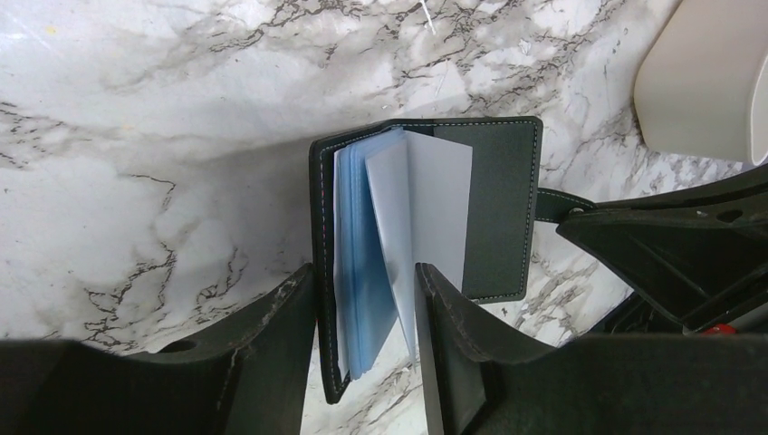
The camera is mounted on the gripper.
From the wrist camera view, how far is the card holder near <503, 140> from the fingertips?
The fingertips are 3.9 in from the card holder near <503, 140>.
